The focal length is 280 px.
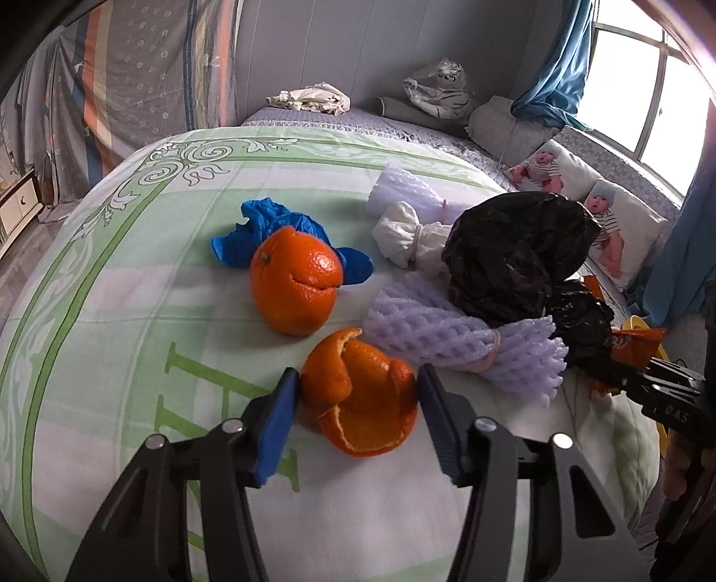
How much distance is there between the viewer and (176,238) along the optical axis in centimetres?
19.5

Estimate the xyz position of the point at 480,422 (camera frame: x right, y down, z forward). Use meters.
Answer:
(0.037, 0.036, 0.073)

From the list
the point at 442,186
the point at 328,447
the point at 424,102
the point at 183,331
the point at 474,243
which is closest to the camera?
the point at 328,447

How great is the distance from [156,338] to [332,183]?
250 millimetres

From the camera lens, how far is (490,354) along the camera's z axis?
0.445 feet

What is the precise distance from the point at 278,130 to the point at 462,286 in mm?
437

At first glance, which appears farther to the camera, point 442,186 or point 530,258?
point 442,186

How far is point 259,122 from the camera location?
39.35 inches

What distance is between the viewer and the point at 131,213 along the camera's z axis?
0.681 ft

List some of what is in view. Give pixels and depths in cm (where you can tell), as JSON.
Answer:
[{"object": "empty orange peel", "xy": [362, 403], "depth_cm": 11.2}, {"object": "purple foam net", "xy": [447, 340]}, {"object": "blue glove", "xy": [264, 223], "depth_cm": 18.1}, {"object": "black bag", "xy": [514, 250], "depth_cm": 15.9}]

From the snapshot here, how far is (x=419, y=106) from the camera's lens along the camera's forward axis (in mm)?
1557

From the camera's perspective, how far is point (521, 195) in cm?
16.3

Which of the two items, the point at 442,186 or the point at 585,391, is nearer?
the point at 585,391

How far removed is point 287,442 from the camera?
114 mm

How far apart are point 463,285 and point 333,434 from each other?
0.123m

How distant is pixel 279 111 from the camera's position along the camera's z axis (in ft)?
3.931

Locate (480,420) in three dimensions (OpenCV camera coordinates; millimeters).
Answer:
(38, 36, 74)

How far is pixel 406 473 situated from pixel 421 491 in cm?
1.3
